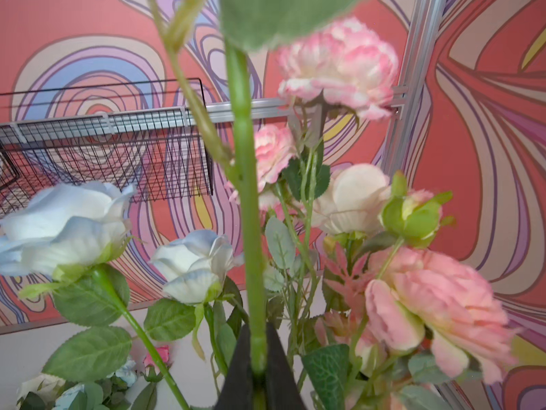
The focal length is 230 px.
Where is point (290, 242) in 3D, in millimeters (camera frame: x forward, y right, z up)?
(182, 13, -28)

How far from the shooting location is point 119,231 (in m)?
0.147

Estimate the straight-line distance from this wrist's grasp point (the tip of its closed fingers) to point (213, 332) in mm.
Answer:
121

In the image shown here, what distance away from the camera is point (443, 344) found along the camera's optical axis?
0.371 ft

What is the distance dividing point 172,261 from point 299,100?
139 mm

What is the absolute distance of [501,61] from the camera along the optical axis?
35.3 centimetres

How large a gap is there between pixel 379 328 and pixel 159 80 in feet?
1.594

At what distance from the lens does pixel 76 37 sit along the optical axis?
36.0 centimetres

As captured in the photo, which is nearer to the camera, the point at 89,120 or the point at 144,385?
the point at 89,120

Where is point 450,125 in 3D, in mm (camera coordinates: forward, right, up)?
(437, 316, 133)

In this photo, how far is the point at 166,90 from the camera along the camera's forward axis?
425 mm

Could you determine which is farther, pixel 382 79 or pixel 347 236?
pixel 347 236

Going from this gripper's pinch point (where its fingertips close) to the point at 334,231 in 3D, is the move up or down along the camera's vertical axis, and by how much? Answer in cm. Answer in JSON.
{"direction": "up", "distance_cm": 3.0}

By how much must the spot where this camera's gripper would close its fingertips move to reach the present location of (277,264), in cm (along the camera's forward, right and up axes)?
(9.2, 1.2, 0.5)

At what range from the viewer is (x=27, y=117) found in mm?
390

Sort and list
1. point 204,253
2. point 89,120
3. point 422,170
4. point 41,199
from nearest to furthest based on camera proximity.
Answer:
1. point 41,199
2. point 204,253
3. point 89,120
4. point 422,170

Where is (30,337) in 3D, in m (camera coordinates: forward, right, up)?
(0.525, -0.610, -0.313)

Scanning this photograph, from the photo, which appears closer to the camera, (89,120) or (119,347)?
(119,347)

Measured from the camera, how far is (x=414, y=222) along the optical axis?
0.425ft

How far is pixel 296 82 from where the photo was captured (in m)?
0.143

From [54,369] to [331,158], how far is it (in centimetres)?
55.0

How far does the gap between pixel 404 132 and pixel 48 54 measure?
0.698m

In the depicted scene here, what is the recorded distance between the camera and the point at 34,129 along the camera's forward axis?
0.360m

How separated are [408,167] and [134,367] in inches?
28.58

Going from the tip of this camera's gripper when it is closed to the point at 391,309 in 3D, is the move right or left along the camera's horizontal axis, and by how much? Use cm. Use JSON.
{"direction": "right", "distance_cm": 6.9}

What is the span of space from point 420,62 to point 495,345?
20.13 inches

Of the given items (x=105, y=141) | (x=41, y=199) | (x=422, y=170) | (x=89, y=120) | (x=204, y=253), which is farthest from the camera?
(x=422, y=170)
